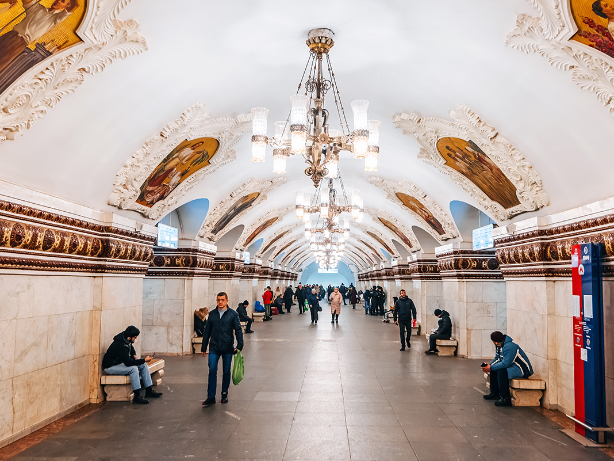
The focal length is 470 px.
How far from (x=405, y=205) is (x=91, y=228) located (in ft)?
26.4

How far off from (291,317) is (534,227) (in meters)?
16.6

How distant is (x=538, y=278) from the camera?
255 inches

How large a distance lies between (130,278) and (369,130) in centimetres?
447

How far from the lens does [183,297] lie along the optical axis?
10.5 m

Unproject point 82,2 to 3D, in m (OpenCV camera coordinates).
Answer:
(-1.68, -1.71, 3.48)

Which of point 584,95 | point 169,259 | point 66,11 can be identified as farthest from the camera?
point 169,259

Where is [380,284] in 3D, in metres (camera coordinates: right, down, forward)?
(4.84, 3.58, 30.86)

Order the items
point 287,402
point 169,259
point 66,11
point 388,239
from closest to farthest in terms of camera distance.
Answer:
point 66,11
point 287,402
point 169,259
point 388,239

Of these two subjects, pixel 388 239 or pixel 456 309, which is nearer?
pixel 456 309

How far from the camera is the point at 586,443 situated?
15.8 feet

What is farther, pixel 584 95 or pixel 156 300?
pixel 156 300

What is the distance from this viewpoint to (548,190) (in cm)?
606

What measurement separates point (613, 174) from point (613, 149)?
0.35 m

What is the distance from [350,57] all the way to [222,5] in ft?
5.81

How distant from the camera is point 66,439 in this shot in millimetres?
4766

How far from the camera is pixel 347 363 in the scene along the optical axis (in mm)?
9138

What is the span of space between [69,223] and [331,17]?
3870 millimetres

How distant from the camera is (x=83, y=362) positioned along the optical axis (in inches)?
239

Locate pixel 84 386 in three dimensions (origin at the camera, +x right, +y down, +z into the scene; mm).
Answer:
(-2924, 2044, 6095)

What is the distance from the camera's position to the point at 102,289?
6.44 metres

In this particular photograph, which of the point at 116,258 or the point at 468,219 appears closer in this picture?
the point at 116,258

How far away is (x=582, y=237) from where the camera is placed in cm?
553
